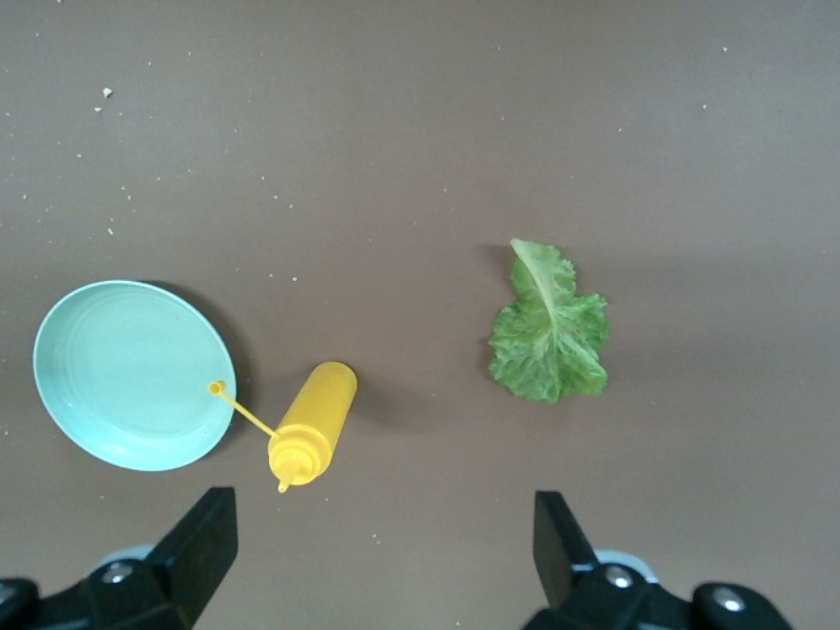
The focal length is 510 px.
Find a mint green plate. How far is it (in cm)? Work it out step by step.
Pixel: (126, 360)
Opposite edges: (34, 376), (234, 376)
Apparent size = 234 - 34 = 200 px
Physical size ≈ 19.7 cm
Depth = focal length · physical size / apparent size = 510 · 19.7 / 200 = 50.2 cm
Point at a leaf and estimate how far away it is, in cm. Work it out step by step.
Pixel: (549, 334)
Opposite edges: (540, 400), (566, 260)
Apparent size = √((566 - 540)² + (400 - 260)²) = 142 px
Physical size ≈ 13.9 cm
Depth = focal length · physical size / apparent size = 510 · 13.9 / 142 = 49.9 cm
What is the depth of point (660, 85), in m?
0.432
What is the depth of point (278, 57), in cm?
43.4
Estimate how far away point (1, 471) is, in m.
0.552
